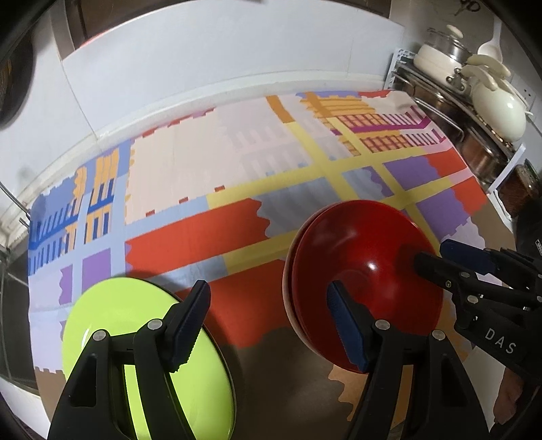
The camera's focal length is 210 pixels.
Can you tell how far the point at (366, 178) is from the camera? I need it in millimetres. 264 mm
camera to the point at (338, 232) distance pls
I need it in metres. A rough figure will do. 0.15 m
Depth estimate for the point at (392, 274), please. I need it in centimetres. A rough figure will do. 15 cm
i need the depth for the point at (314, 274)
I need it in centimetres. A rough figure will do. 15 cm
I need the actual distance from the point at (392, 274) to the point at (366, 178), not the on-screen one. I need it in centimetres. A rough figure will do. 16 cm
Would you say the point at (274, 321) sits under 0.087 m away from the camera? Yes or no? No
